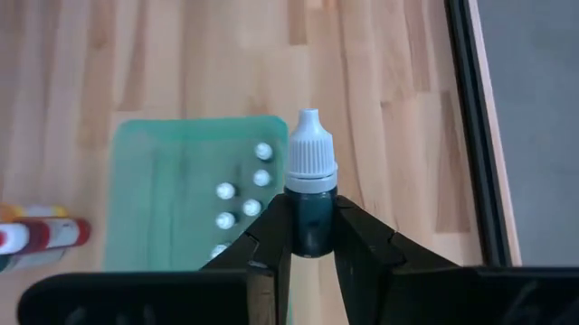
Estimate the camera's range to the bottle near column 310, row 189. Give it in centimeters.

I'd estimate 9.0cm.

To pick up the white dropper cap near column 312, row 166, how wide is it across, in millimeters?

Probably around 14mm.

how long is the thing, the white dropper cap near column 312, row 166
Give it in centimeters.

My estimate is 2.7cm.

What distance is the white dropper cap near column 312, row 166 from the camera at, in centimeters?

About 9.0cm from the camera.

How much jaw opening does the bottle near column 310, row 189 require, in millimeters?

Roughly 16mm.

